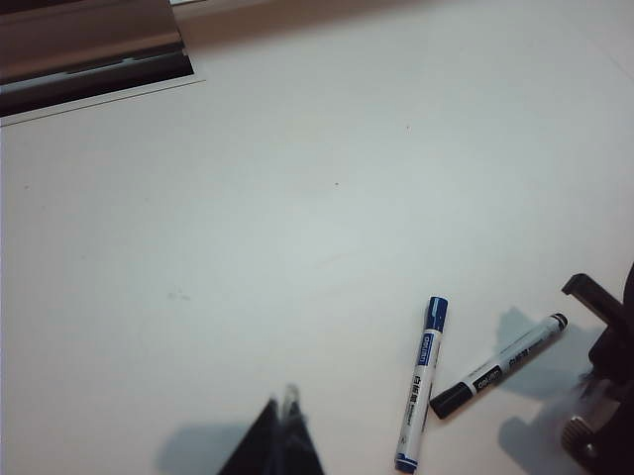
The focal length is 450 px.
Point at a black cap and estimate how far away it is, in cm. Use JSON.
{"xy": [450, 400], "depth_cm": 35.7}
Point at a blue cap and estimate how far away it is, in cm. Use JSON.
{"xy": [437, 311], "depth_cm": 39.4}
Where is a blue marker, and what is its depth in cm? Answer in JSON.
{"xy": [408, 449], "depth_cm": 33.8}
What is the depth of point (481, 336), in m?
0.396
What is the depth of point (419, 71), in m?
0.569
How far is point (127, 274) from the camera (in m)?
0.417
